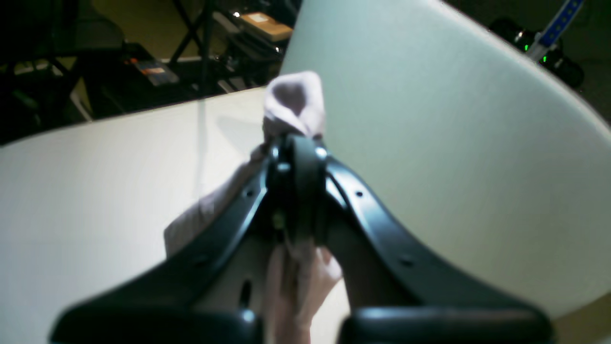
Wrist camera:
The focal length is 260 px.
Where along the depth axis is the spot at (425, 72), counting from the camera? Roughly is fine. 43 cm
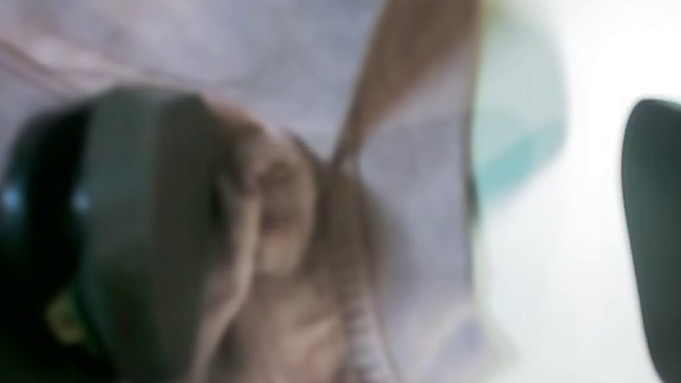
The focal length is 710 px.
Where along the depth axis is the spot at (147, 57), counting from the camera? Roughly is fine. 10 cm
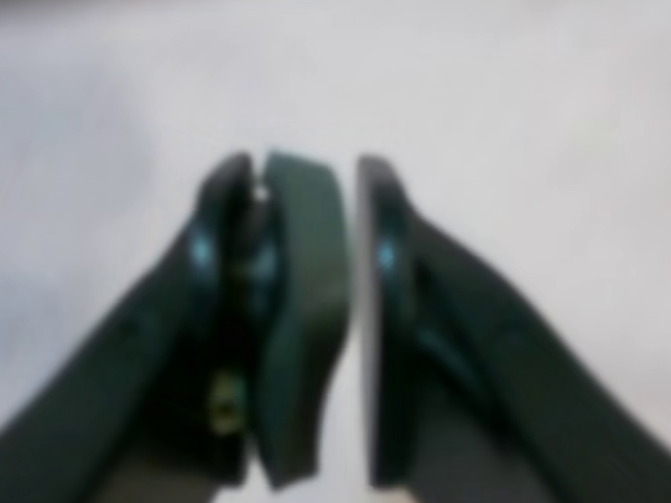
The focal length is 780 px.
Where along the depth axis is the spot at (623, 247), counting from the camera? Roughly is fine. 17 cm
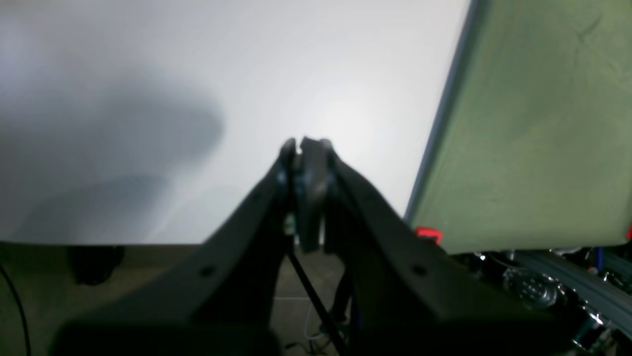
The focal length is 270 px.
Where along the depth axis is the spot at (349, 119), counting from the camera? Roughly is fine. 18 cm
